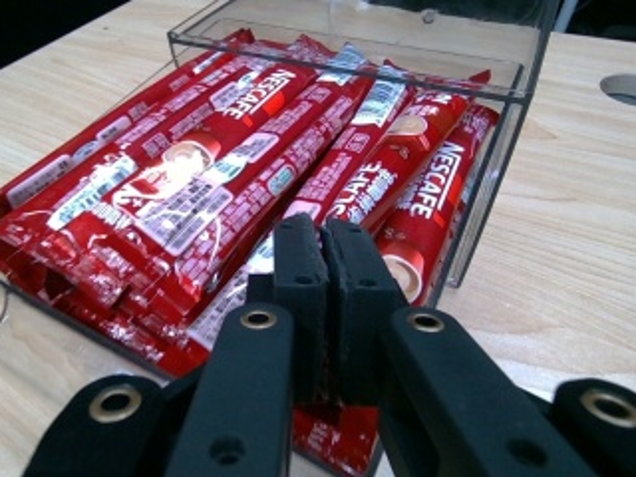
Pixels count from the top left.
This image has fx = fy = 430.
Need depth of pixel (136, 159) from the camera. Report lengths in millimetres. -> Approx. 139 millimetres
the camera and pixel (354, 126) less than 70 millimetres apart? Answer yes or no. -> No
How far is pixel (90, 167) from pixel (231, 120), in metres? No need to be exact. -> Approx. 0.05 metres
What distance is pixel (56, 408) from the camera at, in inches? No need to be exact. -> Approx. 8 inches
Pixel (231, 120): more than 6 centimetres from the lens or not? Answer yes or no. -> Yes
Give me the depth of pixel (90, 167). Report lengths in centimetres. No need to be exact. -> Approx. 13 centimetres
